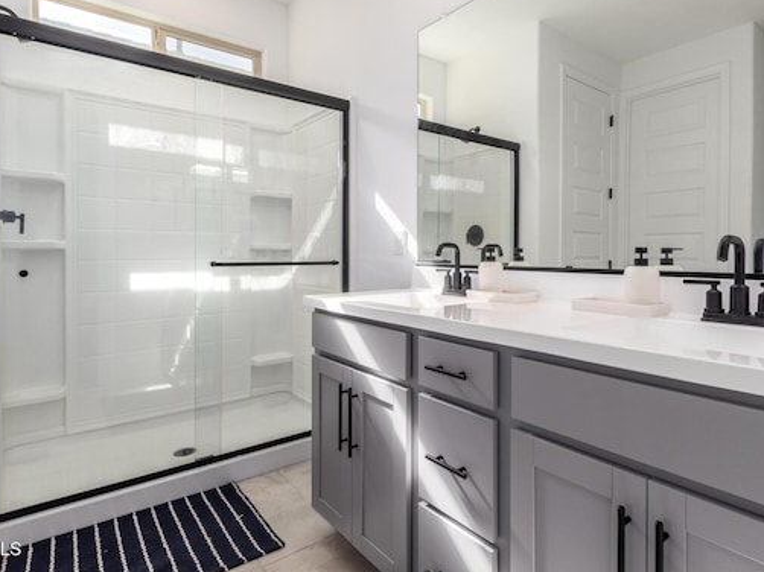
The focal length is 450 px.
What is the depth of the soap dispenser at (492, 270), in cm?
170.1
